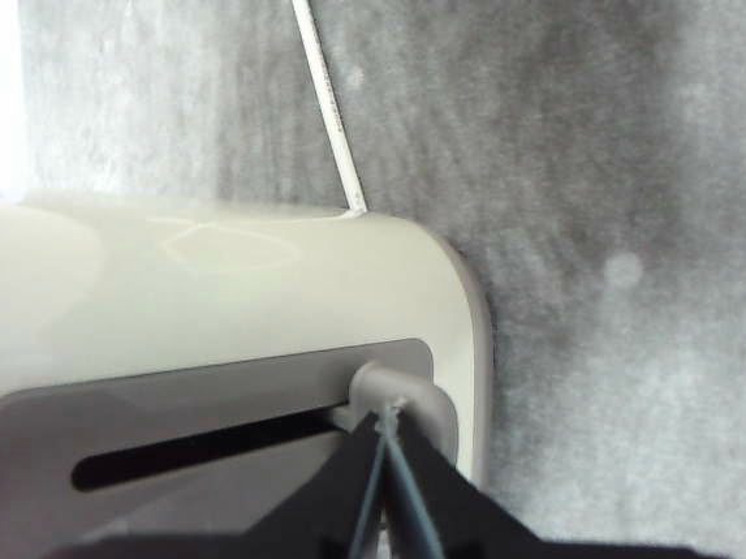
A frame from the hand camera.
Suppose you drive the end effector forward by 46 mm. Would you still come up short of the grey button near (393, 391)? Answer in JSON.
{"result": false}
